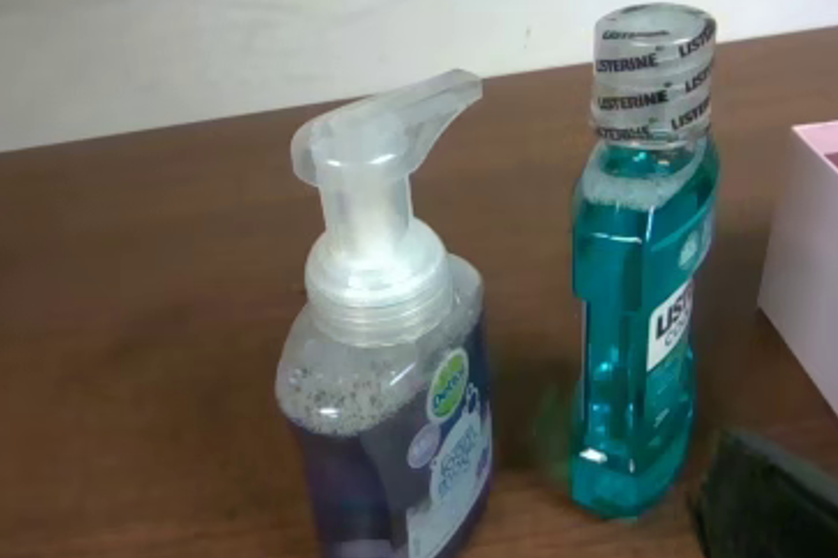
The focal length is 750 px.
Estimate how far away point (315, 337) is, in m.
0.206
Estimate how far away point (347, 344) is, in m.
0.201
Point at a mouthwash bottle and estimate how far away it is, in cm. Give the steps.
Position in the image: (647, 185)
Edges: (574, 254), (698, 267)
Size in the image = sqrt((698 - 574)^2 + (267 - 254)^2) = 125 px
Real size: about 3.6 cm
Depth = focal length * real size / size in the image = 750 * 3.6 / 125 = 21.6 cm
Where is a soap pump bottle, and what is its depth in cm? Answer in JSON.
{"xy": [379, 376], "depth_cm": 20.1}
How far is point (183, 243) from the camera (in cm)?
47.4
